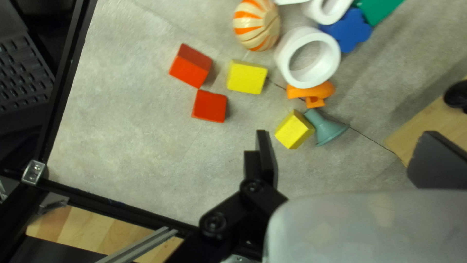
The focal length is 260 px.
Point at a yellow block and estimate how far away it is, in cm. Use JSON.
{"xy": [247, 73], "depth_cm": 29.8}
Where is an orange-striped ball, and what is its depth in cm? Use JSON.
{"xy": [256, 20], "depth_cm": 25.7}
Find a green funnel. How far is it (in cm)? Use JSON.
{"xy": [329, 129], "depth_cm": 35.1}
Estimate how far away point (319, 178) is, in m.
0.44
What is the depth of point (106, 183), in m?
0.42
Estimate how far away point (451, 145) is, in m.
0.13
